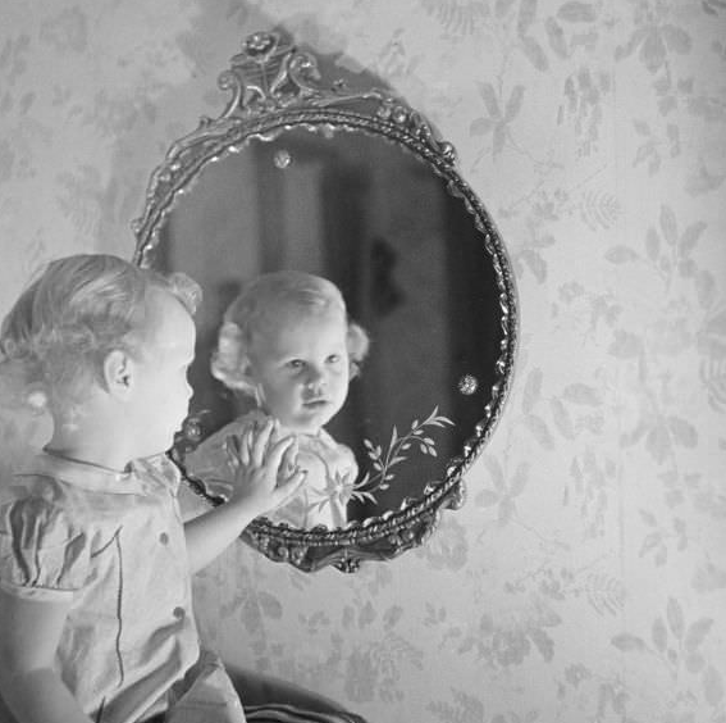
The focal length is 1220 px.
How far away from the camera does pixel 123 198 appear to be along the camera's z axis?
151 centimetres

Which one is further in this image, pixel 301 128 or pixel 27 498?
pixel 301 128

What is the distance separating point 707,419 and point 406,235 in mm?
387

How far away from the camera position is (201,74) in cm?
147

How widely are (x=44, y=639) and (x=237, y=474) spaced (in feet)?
1.13

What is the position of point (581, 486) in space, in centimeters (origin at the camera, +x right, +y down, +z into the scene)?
(24, 14, 138)

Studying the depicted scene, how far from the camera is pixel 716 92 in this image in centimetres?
132

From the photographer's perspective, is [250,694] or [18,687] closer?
[18,687]

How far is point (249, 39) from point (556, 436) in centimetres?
58

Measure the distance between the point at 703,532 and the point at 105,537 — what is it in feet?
2.10

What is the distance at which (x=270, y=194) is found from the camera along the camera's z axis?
1430 mm

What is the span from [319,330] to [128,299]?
0.26 meters

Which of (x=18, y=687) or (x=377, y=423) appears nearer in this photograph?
(x=18, y=687)

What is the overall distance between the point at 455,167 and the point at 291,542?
0.48m

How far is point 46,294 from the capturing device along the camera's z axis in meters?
1.24

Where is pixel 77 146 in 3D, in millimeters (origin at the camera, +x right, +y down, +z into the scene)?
(-358, -269, 1519)

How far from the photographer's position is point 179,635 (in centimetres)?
127

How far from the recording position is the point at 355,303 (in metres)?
1.41

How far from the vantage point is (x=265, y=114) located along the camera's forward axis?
1.43 m

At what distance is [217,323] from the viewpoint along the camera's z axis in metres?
1.43

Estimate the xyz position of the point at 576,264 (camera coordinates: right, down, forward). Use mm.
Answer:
(236, -107, 1364)
